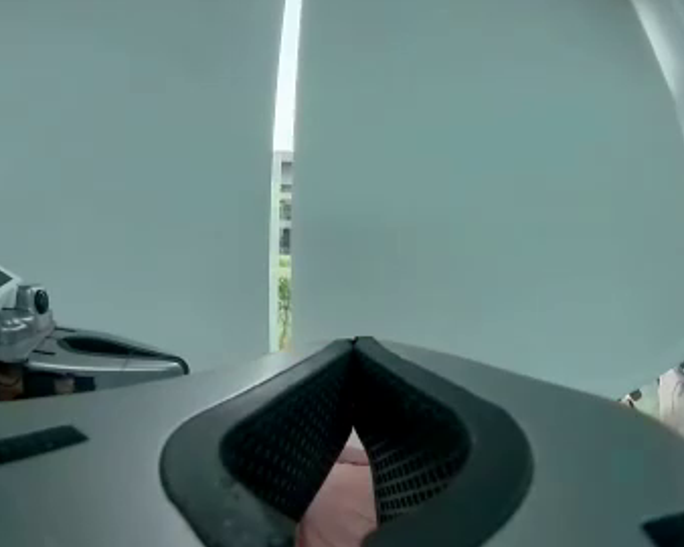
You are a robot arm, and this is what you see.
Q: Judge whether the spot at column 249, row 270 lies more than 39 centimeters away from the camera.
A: yes
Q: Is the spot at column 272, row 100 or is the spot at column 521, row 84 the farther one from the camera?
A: the spot at column 521, row 84
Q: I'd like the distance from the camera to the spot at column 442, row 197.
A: 67.0 centimeters
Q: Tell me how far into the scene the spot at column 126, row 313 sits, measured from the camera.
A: 58.1 centimeters
